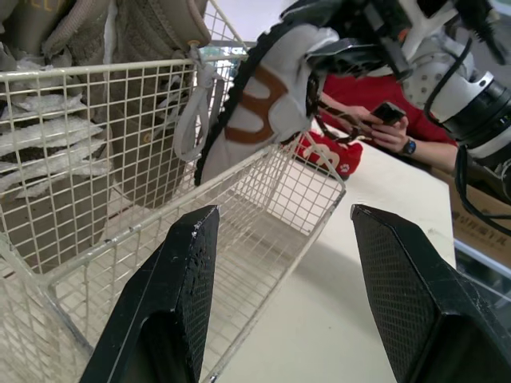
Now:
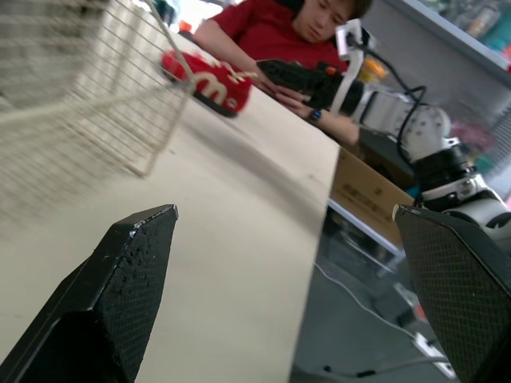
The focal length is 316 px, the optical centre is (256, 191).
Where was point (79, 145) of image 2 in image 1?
[250, 245]
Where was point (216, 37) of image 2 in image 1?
hidden
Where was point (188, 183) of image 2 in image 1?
[334, 265]
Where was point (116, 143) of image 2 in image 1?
[273, 236]
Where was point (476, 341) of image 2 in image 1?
on the gripper
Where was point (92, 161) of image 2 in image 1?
[263, 258]
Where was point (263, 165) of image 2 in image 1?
hidden
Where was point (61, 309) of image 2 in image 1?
on the gripper
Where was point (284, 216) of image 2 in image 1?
hidden
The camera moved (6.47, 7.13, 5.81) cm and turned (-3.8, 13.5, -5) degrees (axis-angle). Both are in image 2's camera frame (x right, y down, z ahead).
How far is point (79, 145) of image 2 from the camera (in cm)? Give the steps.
In image 1: (250, 245)
Lens distortion: small
Without the rotation = (250, 245) rotated by (3.8, -13.5, 5) degrees = (170, 221)
Disparity in x = 170 − 79 = 91 px
Pixels from centre = 170 − 256 = -86 px
Depth = (focal length × move right − pixels from centre × move ahead) ÷ disparity = (316 × 6.47 − (-86) × 5.81) ÷ 91 = (2044.52 − (-499.66)) ÷ 91 = 2544.18 ÷ 91 = 28.0 cm
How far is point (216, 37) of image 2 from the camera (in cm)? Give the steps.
In image 1: hidden, so can't triangulate
Depth ≈ 100.2 cm
